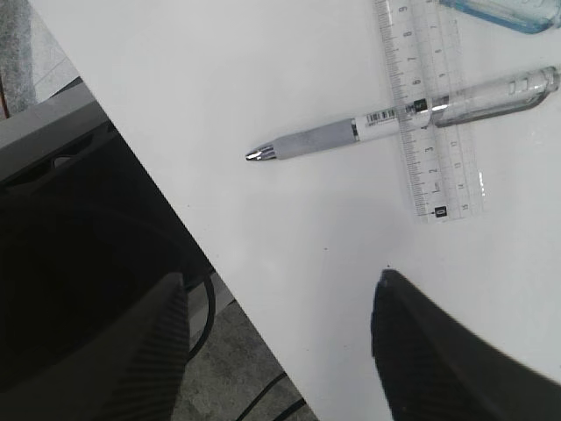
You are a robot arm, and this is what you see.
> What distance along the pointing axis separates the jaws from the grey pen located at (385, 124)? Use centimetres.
8.9
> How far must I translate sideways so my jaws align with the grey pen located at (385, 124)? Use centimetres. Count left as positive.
-5.0
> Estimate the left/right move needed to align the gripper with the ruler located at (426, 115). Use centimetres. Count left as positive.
-6.8
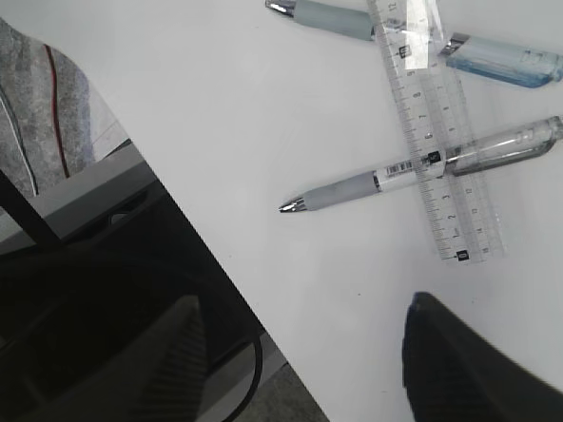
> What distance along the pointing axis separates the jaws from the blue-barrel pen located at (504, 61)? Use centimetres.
11.3
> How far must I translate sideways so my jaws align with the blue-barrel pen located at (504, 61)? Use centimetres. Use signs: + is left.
-9.1
